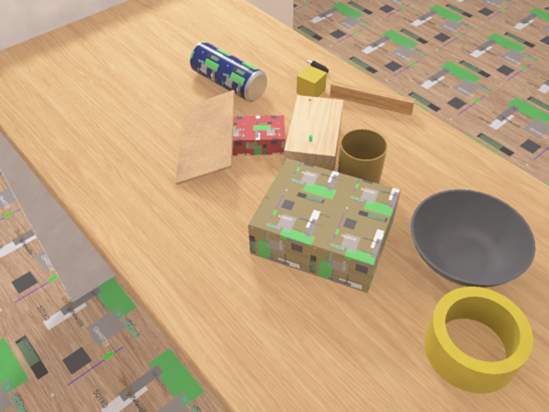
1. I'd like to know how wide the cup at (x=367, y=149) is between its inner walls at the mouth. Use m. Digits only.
0.06
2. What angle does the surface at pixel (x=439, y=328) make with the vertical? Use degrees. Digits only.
89
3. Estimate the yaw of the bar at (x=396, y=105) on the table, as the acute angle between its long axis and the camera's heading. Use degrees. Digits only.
68
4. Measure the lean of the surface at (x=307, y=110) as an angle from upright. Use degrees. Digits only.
90
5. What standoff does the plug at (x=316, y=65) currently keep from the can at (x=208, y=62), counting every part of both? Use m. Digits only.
0.10
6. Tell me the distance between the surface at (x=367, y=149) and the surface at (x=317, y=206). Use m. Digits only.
0.15
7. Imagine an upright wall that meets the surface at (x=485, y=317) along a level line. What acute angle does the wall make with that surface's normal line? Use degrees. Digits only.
90
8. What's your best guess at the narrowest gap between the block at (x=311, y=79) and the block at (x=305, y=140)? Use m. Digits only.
0.06
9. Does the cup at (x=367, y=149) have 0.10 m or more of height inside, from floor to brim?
No
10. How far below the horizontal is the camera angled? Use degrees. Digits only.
49
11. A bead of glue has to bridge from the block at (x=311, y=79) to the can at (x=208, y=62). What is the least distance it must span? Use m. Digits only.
0.05
